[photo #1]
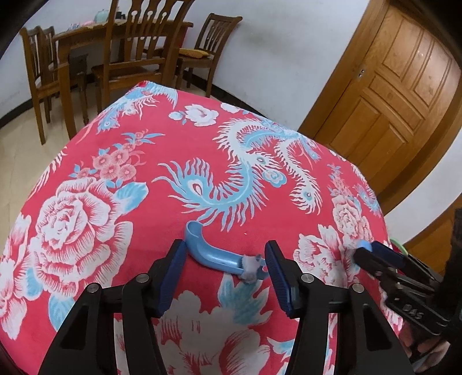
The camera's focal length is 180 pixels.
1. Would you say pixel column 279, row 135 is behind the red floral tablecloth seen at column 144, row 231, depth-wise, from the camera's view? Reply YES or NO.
YES.
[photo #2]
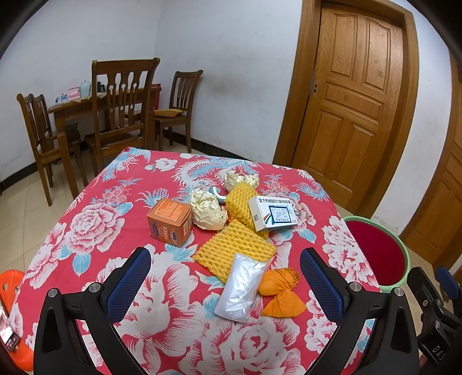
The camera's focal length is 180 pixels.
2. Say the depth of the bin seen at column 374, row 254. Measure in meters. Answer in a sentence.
Looking through the camera, the bin seen at column 374, row 254 is about 0.382 m away.
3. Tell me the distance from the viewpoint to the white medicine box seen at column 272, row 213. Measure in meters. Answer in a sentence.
From the lens, the white medicine box seen at column 272, row 213 is about 0.256 m away.
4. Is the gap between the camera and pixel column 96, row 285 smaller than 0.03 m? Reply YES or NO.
NO.
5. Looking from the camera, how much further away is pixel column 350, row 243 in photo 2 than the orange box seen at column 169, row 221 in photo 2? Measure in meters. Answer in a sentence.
Depth-wise, pixel column 350, row 243 in photo 2 exceeds the orange box seen at column 169, row 221 in photo 2 by 0.065 m.
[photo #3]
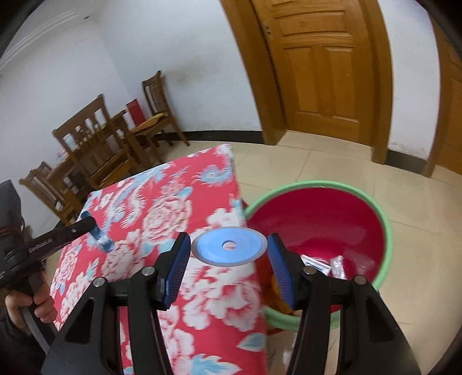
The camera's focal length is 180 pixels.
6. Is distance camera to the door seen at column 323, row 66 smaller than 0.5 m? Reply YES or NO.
NO.
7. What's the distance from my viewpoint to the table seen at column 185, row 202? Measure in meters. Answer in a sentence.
Seen from the camera, the table seen at column 185, row 202 lies at a depth of 0.334 m.
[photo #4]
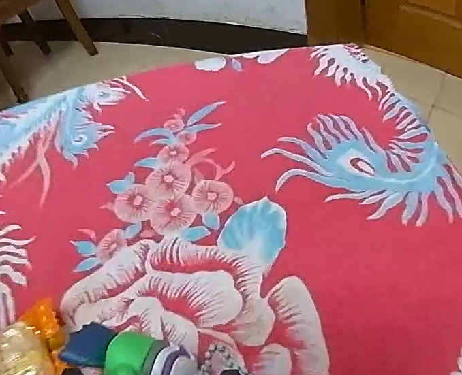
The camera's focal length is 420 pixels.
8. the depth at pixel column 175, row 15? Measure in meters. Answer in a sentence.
Pixel column 175, row 15 has a depth from the camera of 1.470 m.
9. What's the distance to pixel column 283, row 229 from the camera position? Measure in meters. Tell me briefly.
Pixel column 283, row 229 is at a depth of 0.178 m.
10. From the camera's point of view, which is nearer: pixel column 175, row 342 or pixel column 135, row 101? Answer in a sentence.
In the depth comparison of pixel column 175, row 342 and pixel column 135, row 101, the closer one is pixel column 175, row 342.
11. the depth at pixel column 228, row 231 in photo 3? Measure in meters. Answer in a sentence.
The distance between the lens and pixel column 228, row 231 in photo 3 is 0.133 m.
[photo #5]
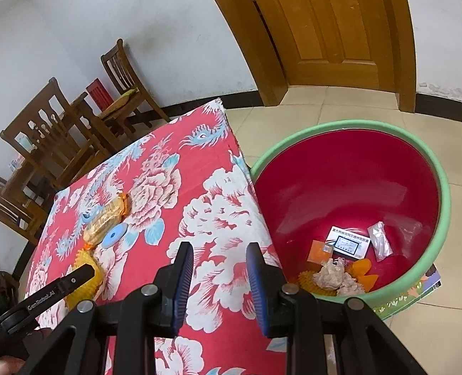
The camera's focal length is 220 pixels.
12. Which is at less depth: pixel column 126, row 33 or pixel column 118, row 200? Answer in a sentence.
Checking pixel column 126, row 33 against pixel column 118, row 200, the one with less depth is pixel column 118, row 200.
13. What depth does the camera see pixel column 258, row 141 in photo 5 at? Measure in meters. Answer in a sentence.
From where the picture was taken, pixel column 258, row 141 in photo 5 is about 1.207 m away.
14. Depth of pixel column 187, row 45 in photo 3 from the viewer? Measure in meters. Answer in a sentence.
Pixel column 187, row 45 in photo 3 is at a depth of 1.084 m.
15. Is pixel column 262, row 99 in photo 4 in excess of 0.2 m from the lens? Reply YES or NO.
YES.
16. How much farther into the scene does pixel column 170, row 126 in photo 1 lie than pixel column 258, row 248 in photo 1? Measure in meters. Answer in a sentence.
How much farther pixel column 170, row 126 in photo 1 is than pixel column 258, row 248 in photo 1 from the camera: 0.070 m.
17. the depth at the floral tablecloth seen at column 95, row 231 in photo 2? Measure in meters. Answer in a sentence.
The image puts the floral tablecloth seen at column 95, row 231 in photo 2 at a depth of 0.221 m.
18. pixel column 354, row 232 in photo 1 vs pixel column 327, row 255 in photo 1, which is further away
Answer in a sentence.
Of the two, pixel column 354, row 232 in photo 1 and pixel column 327, row 255 in photo 1, the farther is pixel column 354, row 232 in photo 1.
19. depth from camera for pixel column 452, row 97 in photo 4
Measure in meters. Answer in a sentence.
Pixel column 452, row 97 in photo 4 appears at a camera distance of 1.174 m.
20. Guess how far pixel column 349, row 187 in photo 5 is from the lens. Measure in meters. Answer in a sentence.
The range from the camera to pixel column 349, row 187 in photo 5 is 0.339 m.
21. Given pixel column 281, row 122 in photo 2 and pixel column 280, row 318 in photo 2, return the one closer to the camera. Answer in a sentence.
Between pixel column 281, row 122 in photo 2 and pixel column 280, row 318 in photo 2, the lens is nearest to pixel column 280, row 318 in photo 2.
